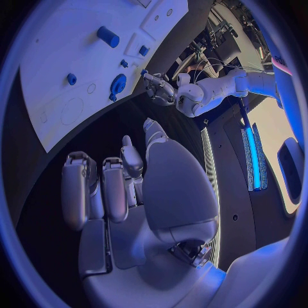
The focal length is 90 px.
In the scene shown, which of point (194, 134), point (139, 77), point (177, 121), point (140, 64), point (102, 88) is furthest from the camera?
point (194, 134)

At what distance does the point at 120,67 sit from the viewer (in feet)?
0.59

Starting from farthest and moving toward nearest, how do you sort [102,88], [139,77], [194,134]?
[194,134], [139,77], [102,88]

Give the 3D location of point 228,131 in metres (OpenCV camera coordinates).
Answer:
(1.859, -0.429, 1.598)

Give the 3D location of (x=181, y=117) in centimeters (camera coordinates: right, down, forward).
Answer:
(63.7, -63.9, 174.9)

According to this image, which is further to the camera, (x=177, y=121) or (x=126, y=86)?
(x=177, y=121)

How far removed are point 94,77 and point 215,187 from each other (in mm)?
1757

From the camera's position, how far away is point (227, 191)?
102.1 centimetres

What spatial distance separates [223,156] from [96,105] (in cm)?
204.1

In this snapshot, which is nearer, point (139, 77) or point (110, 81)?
point (110, 81)

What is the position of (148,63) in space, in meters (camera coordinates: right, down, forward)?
(-0.012, -0.305, 0.290)

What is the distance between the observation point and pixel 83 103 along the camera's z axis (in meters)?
0.16

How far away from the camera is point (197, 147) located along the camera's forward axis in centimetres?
182.6

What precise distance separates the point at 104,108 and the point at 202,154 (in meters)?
2.20

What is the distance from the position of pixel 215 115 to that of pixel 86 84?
122.21 inches

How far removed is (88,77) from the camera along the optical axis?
0.368 ft

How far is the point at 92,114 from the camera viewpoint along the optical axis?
0.22 meters

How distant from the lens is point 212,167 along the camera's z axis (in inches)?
59.41

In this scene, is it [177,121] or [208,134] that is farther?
[208,134]

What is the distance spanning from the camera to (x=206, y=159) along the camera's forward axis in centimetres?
177.4

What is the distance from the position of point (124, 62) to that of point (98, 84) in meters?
0.08

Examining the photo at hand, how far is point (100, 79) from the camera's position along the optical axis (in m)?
0.15

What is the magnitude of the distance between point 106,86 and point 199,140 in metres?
2.39
